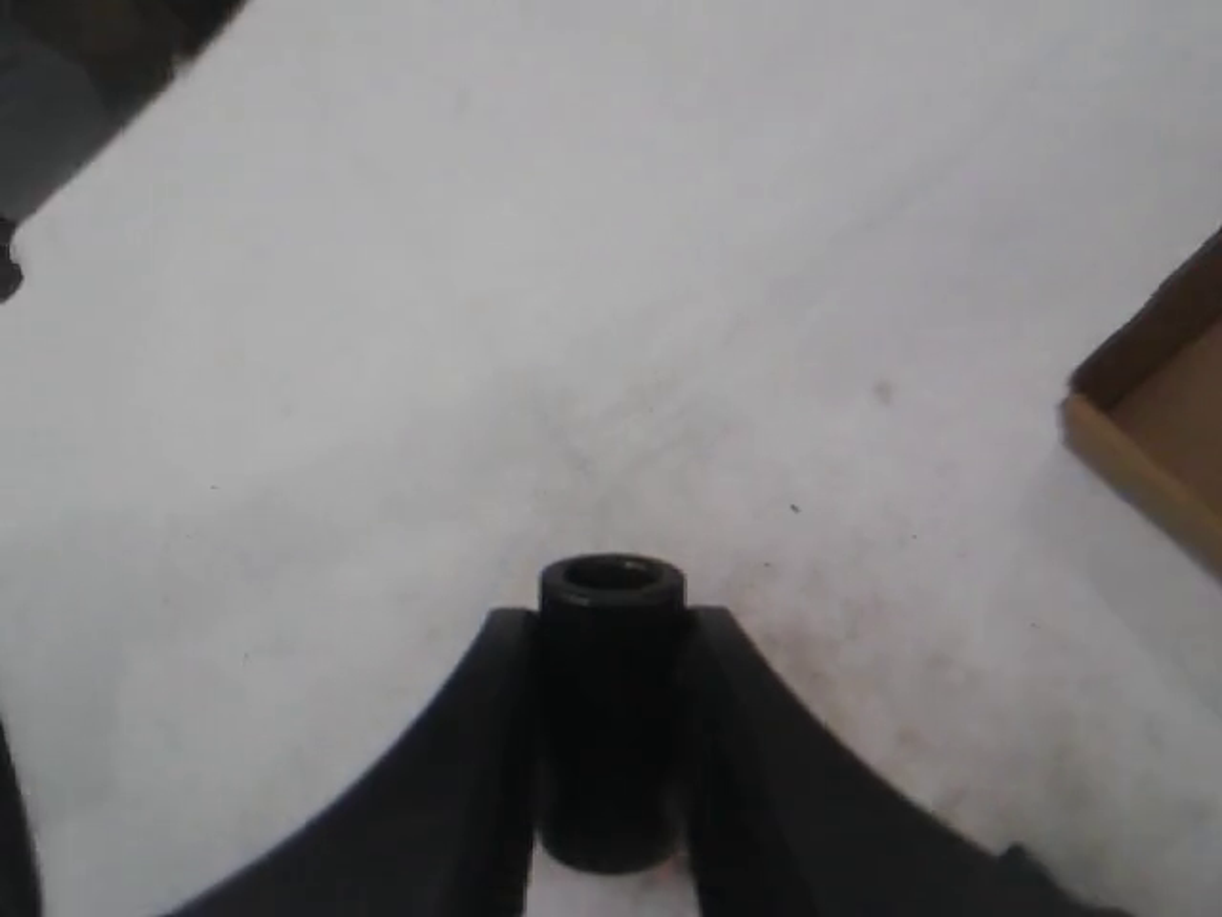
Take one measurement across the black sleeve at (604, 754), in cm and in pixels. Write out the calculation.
Real span: about 3.5 cm
Endpoints: (596, 871), (619, 555)
Apparent span = sqrt((619 - 596)^2 + (871 - 555)^2) = 317 px
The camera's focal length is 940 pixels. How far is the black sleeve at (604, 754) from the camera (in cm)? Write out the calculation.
Depth = focal length * real span / apparent span = 940 * 3.5 / 317 = 10.4 cm
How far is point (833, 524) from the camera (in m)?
0.363
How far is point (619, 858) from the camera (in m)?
0.104
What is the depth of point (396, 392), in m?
0.471
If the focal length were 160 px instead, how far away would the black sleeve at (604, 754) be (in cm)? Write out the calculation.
Depth = focal length * real span / apparent span = 160 * 3.5 / 317 = 1.8 cm
